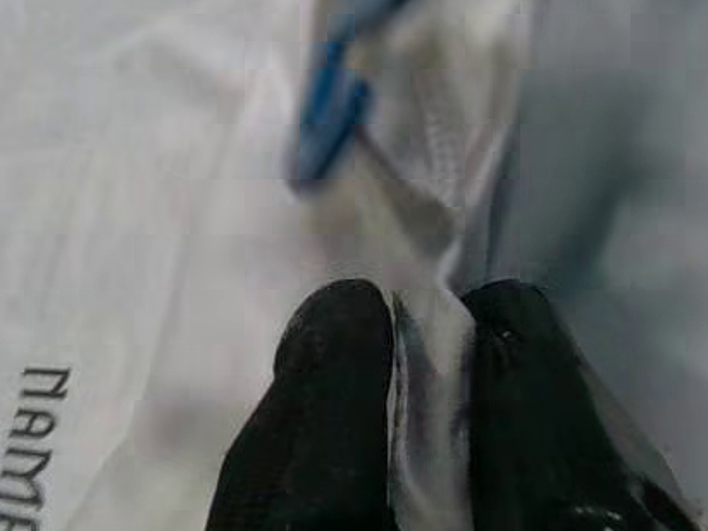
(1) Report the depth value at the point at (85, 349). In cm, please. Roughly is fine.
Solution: 17 cm.
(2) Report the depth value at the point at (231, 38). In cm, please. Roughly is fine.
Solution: 17 cm.
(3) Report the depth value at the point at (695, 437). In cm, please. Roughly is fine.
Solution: 10 cm.
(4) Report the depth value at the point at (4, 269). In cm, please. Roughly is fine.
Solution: 20 cm.
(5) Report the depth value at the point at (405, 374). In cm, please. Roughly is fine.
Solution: 8 cm.
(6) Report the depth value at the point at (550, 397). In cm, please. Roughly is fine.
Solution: 7 cm.
